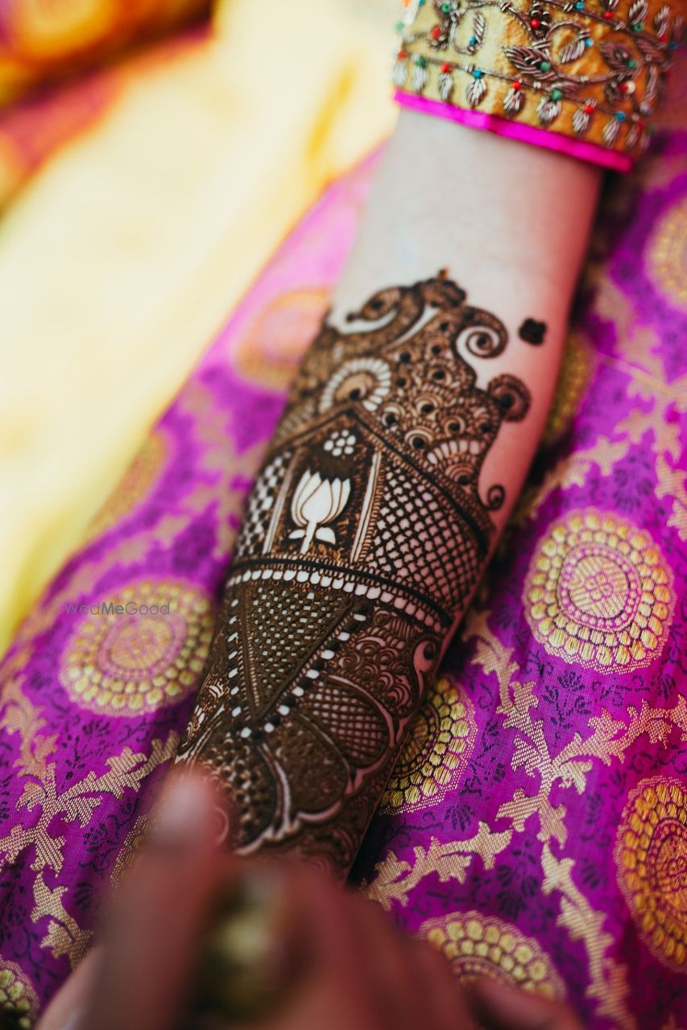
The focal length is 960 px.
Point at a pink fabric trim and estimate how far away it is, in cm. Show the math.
Location: (518, 131)
Opposite edges: (394, 96), (631, 164)
Span in pixels = sqrt((631 - 394)**2 + (164 - 96)**2) = 247 px
Physical span ~ 9.0 cm
Depth = focal length * physical span / span in pixels = 960 * 9.0 / 247 = 35.0 cm
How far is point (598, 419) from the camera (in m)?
0.37
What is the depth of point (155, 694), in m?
0.35
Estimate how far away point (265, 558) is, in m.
0.34
